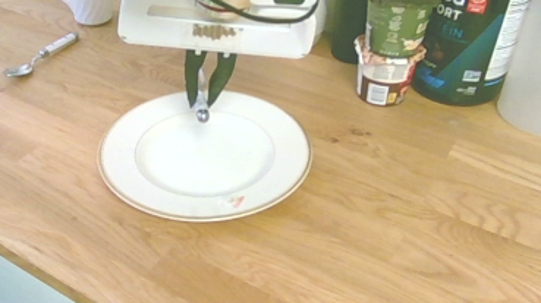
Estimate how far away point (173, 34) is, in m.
0.574
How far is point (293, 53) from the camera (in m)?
0.592
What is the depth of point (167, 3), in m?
0.549
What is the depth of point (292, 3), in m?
0.527
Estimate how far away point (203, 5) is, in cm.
53.7
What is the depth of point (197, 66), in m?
0.617
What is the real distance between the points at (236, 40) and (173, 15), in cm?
6.8
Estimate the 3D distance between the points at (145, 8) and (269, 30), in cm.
12.1
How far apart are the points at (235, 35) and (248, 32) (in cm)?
1.3
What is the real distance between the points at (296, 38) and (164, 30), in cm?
13.1
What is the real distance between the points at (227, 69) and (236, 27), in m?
0.064
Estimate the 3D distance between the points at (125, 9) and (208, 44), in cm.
9.0
